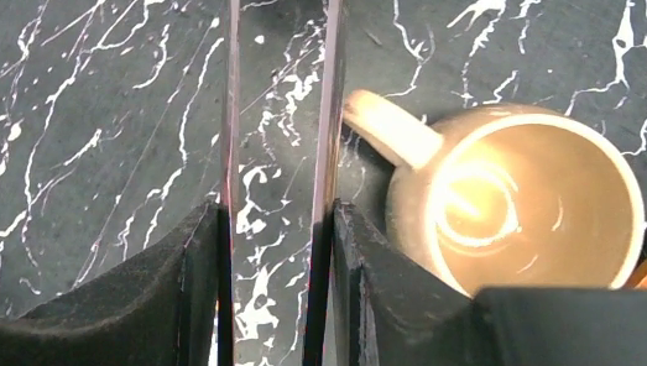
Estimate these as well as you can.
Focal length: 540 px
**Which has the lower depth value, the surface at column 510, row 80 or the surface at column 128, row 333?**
The surface at column 128, row 333, by the look of it.

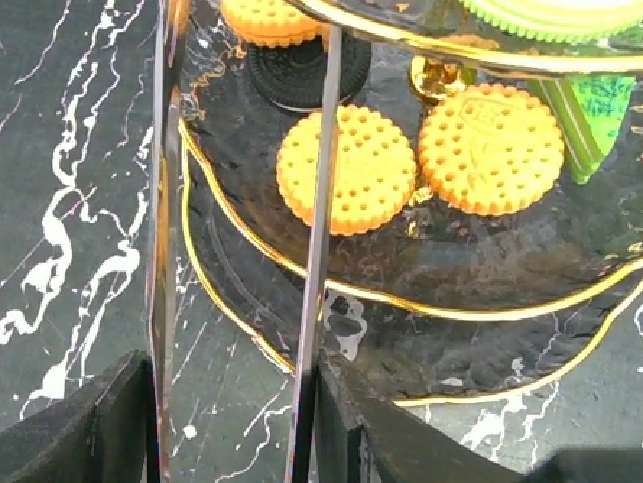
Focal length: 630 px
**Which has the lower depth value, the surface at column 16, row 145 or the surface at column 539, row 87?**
The surface at column 539, row 87, by the look of it.

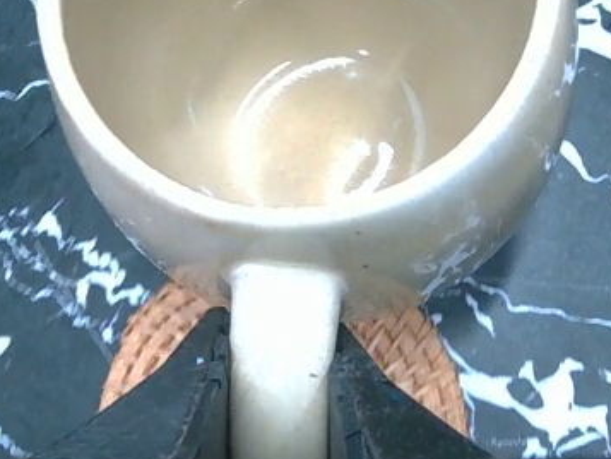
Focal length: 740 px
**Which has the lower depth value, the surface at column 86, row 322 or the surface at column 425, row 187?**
The surface at column 425, row 187, by the look of it.

